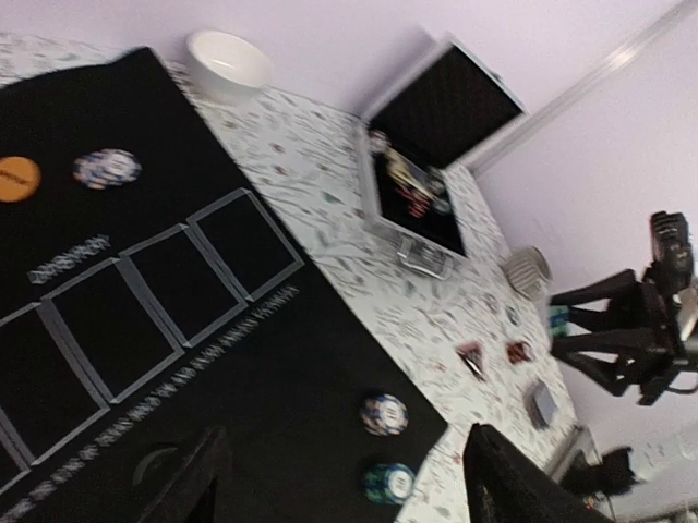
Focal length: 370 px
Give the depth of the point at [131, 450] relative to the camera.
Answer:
20.7 centimeters
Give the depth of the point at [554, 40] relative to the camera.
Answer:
58.8 centimeters
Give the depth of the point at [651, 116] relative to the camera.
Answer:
60.1 centimeters
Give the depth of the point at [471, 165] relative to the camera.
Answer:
94.3 centimeters
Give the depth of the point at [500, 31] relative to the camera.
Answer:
54.4 centimeters
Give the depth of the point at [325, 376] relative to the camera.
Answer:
34.2 centimeters
